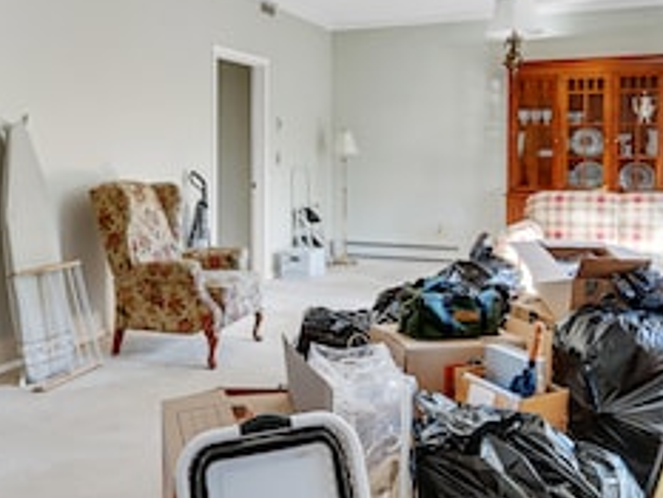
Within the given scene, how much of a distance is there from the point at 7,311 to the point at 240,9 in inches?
134

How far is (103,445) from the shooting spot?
3.21 m

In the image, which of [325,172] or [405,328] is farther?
[325,172]

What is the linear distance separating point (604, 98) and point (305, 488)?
6.58 meters

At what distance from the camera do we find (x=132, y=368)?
4337 mm

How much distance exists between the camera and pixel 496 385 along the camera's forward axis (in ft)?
9.40

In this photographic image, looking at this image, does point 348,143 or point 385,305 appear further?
point 348,143

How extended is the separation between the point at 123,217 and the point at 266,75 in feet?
9.83

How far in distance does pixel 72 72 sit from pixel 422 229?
472 cm

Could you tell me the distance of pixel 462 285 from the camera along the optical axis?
3.63m

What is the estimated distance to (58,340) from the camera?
13.4 feet

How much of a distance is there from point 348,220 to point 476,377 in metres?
5.81

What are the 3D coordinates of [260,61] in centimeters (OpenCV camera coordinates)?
(-65, -169, 685)

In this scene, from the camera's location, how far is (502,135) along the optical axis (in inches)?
318

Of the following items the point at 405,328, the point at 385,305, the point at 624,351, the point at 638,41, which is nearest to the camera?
the point at 624,351

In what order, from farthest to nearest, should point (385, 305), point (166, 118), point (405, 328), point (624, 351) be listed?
point (166, 118) > point (385, 305) > point (405, 328) > point (624, 351)

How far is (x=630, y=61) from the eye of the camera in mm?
7458

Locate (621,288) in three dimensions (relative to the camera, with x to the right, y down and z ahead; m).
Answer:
(1.08, 0.13, 3.16)

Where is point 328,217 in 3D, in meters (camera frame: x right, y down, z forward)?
(-0.06, -0.37, 8.60)

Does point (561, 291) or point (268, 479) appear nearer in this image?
point (268, 479)

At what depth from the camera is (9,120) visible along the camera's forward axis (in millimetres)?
4005

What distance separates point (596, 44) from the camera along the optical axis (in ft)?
25.1

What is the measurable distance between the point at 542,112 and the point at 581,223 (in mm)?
1358
